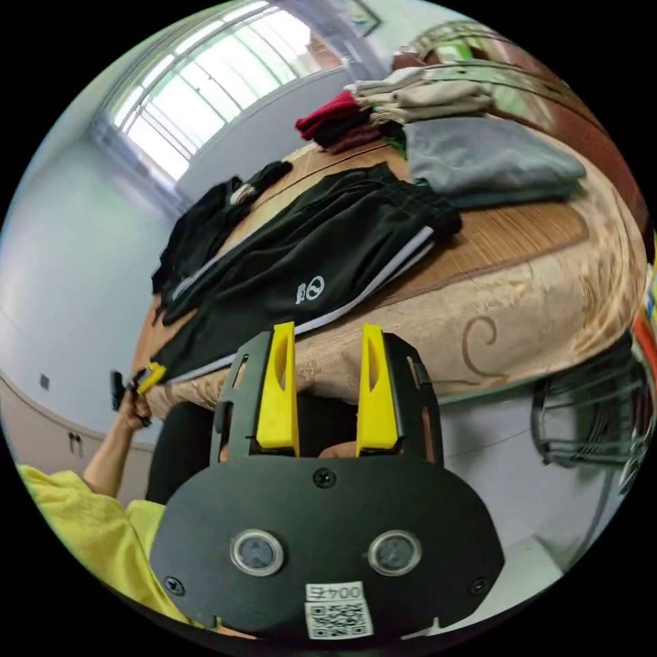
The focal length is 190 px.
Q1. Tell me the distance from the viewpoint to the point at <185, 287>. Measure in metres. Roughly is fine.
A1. Around 0.61 metres

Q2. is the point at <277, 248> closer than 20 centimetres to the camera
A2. Nope

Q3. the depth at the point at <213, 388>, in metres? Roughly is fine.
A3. Around 0.32 metres

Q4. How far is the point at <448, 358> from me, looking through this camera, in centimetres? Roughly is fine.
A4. Around 18 centimetres

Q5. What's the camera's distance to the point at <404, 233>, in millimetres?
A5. Around 174 millimetres

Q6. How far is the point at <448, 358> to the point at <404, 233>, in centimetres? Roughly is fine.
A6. Around 14 centimetres

